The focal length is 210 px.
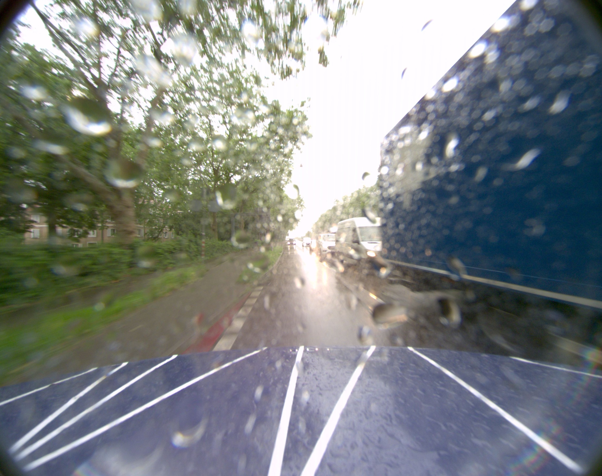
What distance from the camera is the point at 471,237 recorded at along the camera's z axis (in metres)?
2.64

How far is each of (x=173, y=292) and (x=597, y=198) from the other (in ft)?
26.3

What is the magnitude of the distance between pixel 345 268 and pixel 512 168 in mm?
9378

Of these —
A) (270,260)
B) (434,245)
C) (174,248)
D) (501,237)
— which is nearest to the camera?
(501,237)

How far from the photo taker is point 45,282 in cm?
538

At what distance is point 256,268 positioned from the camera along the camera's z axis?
979cm

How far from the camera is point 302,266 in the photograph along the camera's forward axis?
12.5m

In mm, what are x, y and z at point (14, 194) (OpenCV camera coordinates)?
(-19933, -3141, 14654)

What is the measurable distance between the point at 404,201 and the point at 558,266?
8.08 ft

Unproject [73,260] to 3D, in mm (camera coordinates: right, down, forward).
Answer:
(-6690, 585, 6175)

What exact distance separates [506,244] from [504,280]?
388 millimetres

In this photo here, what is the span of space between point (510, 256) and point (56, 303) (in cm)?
939

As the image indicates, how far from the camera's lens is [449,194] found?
9.81 ft

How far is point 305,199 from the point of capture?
52.7 meters

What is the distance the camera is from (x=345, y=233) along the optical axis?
11390 millimetres

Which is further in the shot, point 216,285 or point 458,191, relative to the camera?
point 216,285

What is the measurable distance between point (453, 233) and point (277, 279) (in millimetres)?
6814

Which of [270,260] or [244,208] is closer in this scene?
[270,260]

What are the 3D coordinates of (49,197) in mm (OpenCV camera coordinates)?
(-16931, -2847, 14181)

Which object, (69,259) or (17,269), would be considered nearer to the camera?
(17,269)

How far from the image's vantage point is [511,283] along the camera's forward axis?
2.19 metres

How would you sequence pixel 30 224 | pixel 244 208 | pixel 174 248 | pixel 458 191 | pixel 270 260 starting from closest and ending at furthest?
pixel 458 191 → pixel 174 248 → pixel 270 260 → pixel 30 224 → pixel 244 208

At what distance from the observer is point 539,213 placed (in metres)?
1.93
